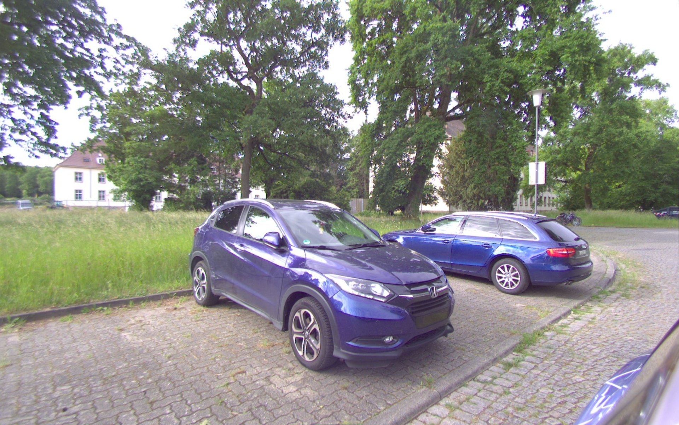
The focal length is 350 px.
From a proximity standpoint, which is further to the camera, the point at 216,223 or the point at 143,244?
the point at 143,244

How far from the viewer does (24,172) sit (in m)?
22.5

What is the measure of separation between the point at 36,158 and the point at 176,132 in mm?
10770

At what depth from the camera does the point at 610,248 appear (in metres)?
13.5

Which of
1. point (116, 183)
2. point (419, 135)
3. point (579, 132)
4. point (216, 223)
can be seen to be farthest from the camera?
point (579, 132)

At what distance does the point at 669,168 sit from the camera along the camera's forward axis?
51376 millimetres

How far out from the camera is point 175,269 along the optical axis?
6430mm

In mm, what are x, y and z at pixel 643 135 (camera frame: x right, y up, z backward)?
(38755, 8752, -44107)

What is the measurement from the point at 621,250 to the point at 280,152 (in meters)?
19.9

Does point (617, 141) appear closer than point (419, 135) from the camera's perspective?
No

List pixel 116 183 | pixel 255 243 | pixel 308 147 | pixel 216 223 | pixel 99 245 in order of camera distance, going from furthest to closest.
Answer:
pixel 116 183
pixel 308 147
pixel 99 245
pixel 216 223
pixel 255 243

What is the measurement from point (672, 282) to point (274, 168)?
2621 centimetres

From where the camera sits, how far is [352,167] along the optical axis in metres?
70.7

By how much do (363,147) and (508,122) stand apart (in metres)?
14.1

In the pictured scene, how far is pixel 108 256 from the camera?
6135 mm

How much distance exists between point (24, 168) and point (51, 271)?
2351 cm

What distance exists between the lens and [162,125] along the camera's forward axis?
2147 centimetres

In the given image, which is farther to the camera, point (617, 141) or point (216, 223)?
point (617, 141)

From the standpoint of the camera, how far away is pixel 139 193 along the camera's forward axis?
140 ft

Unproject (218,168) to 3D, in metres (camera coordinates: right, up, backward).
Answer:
(-15.14, 5.01, -45.43)

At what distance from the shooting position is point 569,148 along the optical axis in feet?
153

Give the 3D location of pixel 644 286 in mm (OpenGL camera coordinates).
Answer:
(6272, -1524, -7103)

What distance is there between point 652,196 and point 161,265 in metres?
67.5
